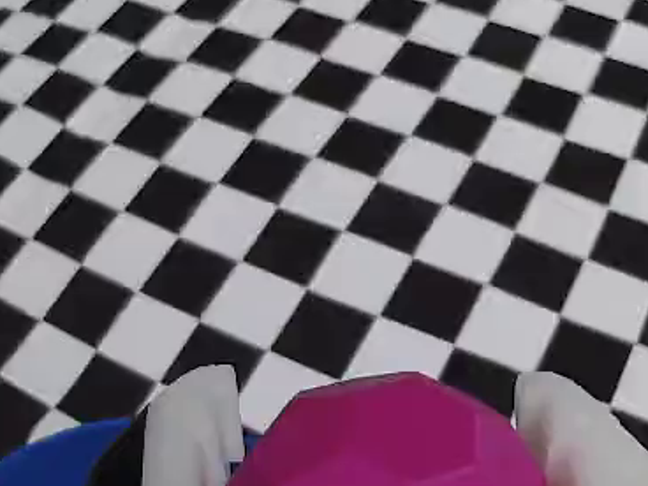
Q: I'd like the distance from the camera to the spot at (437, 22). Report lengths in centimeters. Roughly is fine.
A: 31 cm
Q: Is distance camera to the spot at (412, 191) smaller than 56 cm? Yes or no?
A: yes
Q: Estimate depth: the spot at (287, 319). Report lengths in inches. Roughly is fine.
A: 10 in
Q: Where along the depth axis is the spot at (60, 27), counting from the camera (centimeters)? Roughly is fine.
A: 33 cm
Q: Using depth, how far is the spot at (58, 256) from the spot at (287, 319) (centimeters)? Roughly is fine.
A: 7 cm
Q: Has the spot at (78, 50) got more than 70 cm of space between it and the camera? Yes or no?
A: no
